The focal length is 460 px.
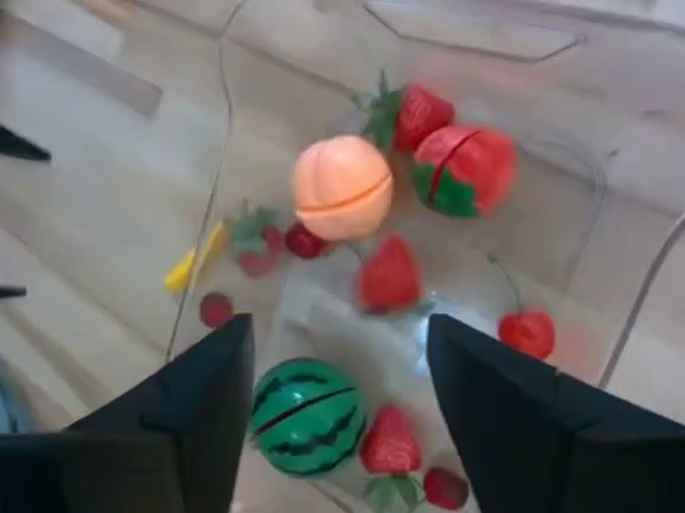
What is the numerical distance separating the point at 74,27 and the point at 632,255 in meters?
0.404

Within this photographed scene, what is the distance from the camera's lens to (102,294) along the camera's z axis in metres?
0.341

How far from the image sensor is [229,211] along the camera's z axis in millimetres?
302

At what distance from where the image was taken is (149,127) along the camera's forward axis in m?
0.322

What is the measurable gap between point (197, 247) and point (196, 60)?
127 mm

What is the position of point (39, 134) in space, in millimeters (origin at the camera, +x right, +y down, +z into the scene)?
(-247, -99, 359)

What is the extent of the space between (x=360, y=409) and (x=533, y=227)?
0.128m

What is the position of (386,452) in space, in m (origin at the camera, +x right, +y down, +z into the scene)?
(0.022, 0.099, 0.236)

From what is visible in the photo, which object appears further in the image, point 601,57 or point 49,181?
point 49,181

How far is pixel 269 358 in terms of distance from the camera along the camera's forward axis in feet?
0.969

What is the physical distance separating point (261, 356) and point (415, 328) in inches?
3.99

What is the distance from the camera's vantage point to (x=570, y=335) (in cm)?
23.9

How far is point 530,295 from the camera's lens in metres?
0.244

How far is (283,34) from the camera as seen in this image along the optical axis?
0.285 metres

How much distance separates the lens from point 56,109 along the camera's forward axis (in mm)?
352

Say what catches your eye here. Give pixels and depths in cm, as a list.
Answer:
- watermelon [306, 413]: 22.4 cm

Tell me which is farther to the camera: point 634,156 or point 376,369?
point 376,369

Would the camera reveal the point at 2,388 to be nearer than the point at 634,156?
No
